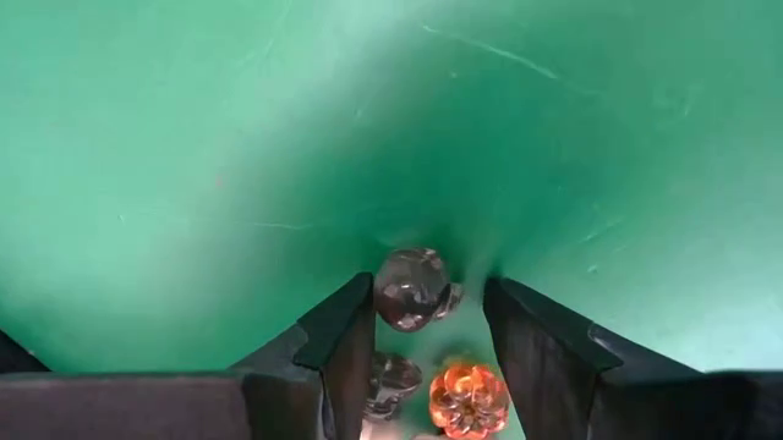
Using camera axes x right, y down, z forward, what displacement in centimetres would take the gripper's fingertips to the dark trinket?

(-0.6, -0.4, -1.7)

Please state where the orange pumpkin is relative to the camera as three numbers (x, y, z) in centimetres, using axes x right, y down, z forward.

(2.1, 4.9, 11.2)

